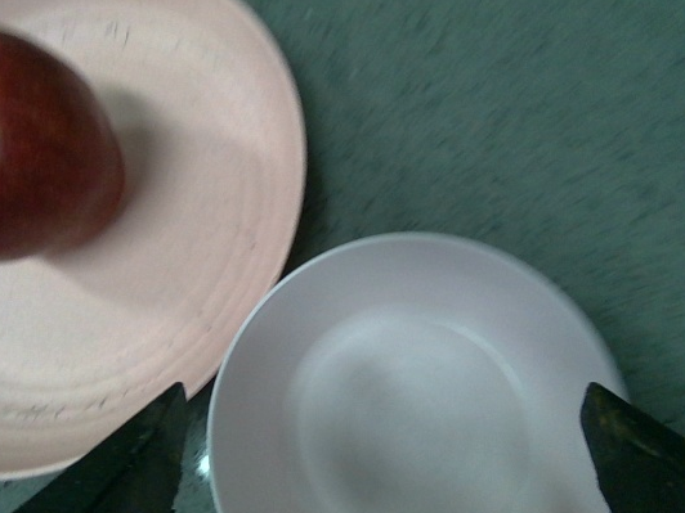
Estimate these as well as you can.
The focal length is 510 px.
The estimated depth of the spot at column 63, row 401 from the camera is 20.4 cm.
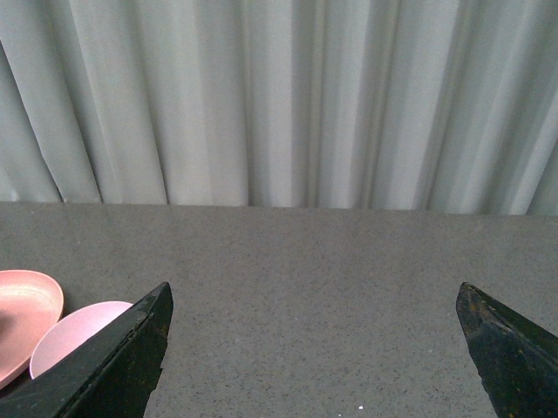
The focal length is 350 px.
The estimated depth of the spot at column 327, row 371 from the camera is 40.2 cm.
